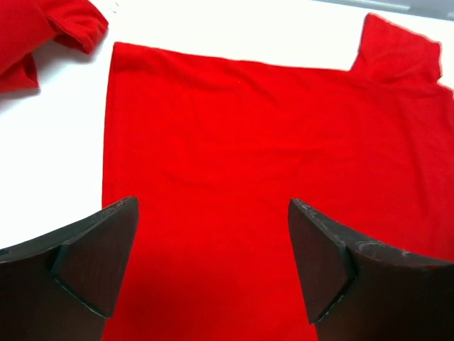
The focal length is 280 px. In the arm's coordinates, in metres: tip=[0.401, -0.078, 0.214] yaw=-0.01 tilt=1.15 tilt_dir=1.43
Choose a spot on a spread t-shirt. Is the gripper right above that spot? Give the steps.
Spread t-shirt: pixel (269, 142)
Going straight down, the gripper lands at: (175, 226)
Error right in the picture: about 0.123 m
Error up in the picture: about 0.114 m
Picture right, in the arm's axes = (cos(yaw), sin(yaw)) = (cos(-0.01), sin(-0.01)) = (1.000, -0.010)
Picture up, in the arm's axes = (-sin(yaw), cos(yaw)) = (0.010, 1.000)
Move = error right * picture right + error up * picture up = 0.123 * (1.000, -0.010) + 0.114 * (0.010, 1.000) = (0.124, 0.113) m
Goal = tip + move = (0.401, -0.078) + (0.124, 0.113) = (0.525, 0.035) m
Length of the move = sqrt(0.124^2 + 0.113^2) = 0.168 m
Lined up (within 0.02 m)? 0.168 >= 0.02, so no
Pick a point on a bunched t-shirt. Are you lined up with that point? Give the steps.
Bunched t-shirt: pixel (42, 36)
Going straight down, the gripper lands at: (175, 226)
Error right in the picture: about -0.153 m
Error up in the picture: about 0.191 m
Picture right, in the arm's axes = (cos(yaw), sin(yaw)) = (cos(-0.01), sin(-0.01)) = (1.000, -0.010)
Picture up, in the arm's axes = (-sin(yaw), cos(yaw)) = (0.010, 1.000)
Move = error right * picture right + error up * picture up = -0.153 * (1.000, -0.010) + 0.191 * (0.010, 1.000) = (-0.151, 0.193) m
Goal = tip + move = (0.401, -0.078) + (-0.151, 0.193) = (0.250, 0.115) m
Length of the move = sqrt((-0.151)^2 + 0.193^2) = 0.245 m
Lined up (within 0.02 m)? 0.245 >= 0.02, so no
